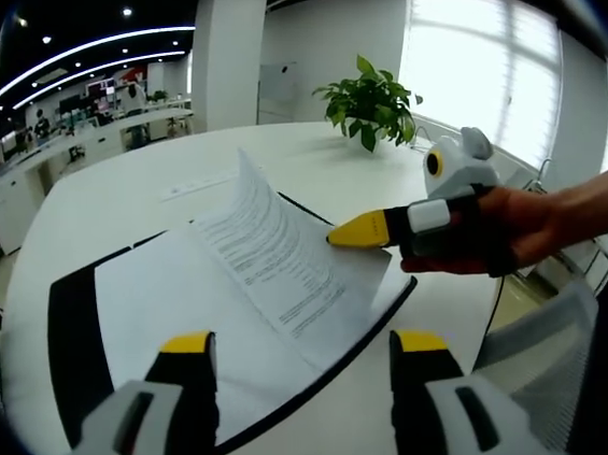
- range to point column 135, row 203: 15.3 in
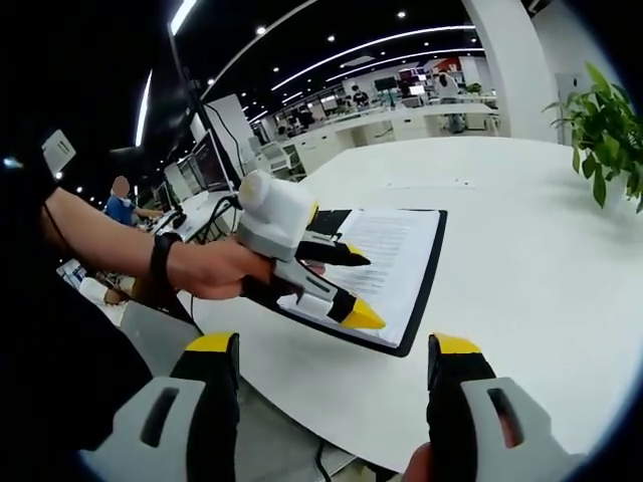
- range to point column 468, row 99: 115.8 in
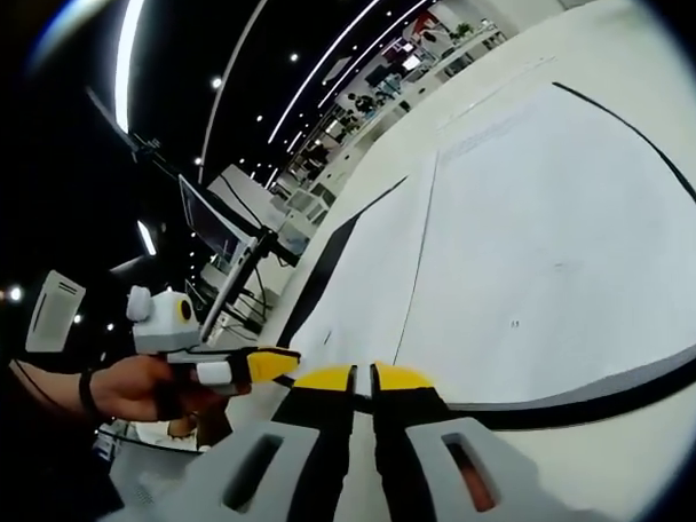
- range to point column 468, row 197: 6.8 in
